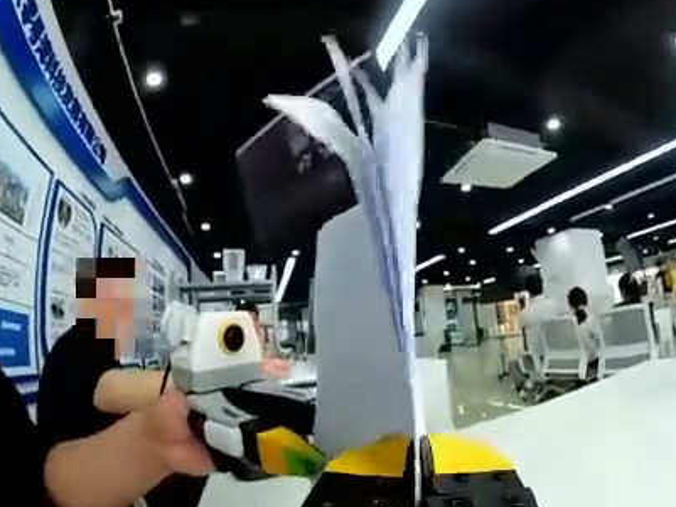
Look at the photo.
What is the distance between the camera and the point at (501, 86)? In meters, please. Return JSON.
Answer: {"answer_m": 2.53}
Relative to the camera, is the point at (634, 98) nearer than the point at (607, 202)? Return JSON.
Answer: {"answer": true}
How far does the point at (604, 2) lie from the point of view of this shot? In meters, please. Return JSON.
Answer: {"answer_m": 1.44}
What's the range from the camera to the point at (452, 229)? In meters, please. Return JSON.
Answer: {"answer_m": 4.83}
please estimate depth for the point at (402, 497)
In meters, please. Return JSON.
Answer: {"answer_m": 0.06}
